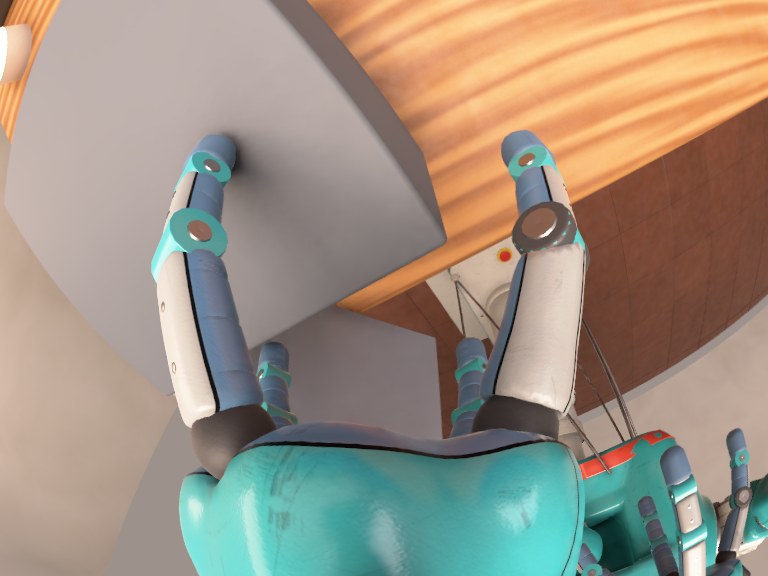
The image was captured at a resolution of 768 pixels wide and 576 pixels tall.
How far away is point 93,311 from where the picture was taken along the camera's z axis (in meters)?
0.149

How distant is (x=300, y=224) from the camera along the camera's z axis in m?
0.108

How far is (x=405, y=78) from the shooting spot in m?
0.218

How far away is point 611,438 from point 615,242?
1.464 meters

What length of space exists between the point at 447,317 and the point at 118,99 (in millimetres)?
1279

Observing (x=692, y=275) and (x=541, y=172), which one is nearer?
(x=541, y=172)

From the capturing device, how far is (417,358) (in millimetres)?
332

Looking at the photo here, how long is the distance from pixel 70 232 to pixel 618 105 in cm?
44.1

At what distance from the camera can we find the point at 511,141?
8.6 centimetres

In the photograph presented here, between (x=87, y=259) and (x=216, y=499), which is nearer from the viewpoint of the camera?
(x=216, y=499)

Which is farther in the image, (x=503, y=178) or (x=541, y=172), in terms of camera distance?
(x=503, y=178)

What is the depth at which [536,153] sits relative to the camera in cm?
7.5

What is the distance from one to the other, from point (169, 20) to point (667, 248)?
5.426ft

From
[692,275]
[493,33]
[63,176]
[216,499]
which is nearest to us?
[216,499]

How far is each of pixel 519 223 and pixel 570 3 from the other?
11.20 inches

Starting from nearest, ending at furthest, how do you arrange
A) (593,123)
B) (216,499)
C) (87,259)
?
(216,499), (87,259), (593,123)

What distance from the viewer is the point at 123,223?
11.0cm

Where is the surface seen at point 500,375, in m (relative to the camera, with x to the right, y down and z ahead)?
(0.019, 0.015, 0.048)

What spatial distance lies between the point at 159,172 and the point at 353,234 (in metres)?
0.085

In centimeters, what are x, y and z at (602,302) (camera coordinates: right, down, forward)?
(100.3, 6.7, 118.4)

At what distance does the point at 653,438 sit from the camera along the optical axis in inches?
12.58

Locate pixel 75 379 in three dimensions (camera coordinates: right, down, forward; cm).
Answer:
(-113.1, 33.5, 70.1)

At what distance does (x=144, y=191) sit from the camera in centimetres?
10.1
